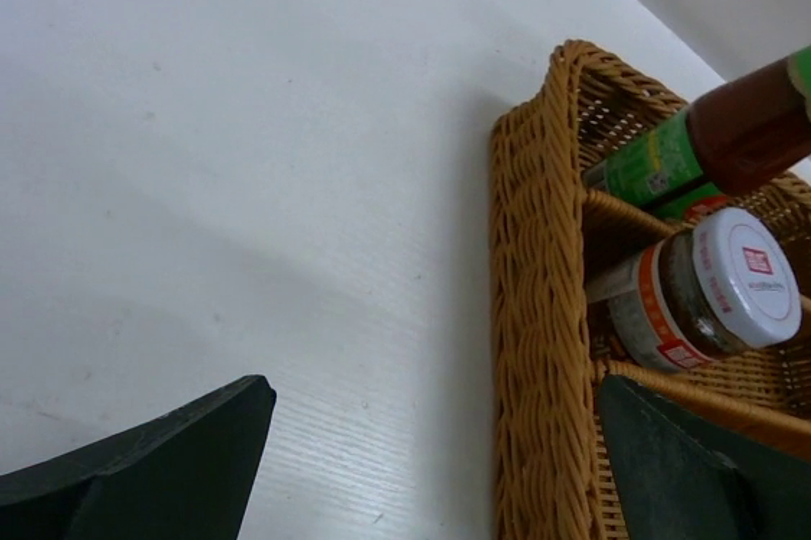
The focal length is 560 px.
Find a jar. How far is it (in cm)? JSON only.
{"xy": [709, 295], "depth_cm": 22.7}
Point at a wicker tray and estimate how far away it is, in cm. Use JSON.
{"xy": [801, 396], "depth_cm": 39.9}
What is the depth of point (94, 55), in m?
0.217
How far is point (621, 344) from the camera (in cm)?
26.1
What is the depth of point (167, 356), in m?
0.198
